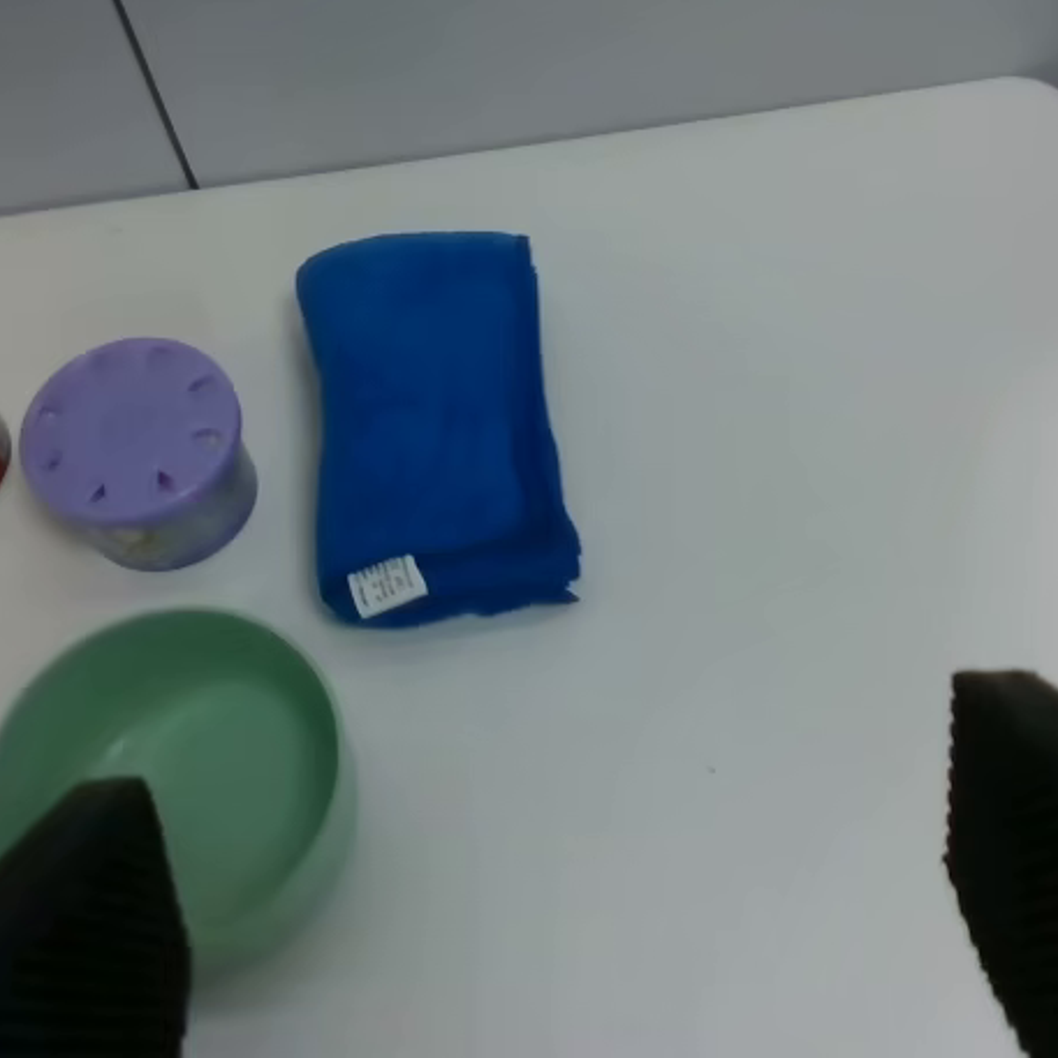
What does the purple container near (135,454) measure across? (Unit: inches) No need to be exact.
3 in.
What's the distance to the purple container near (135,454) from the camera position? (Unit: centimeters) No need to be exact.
50 cm.
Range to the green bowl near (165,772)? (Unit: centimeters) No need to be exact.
49 cm.
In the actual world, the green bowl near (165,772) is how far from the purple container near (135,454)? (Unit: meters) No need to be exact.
0.11 m.
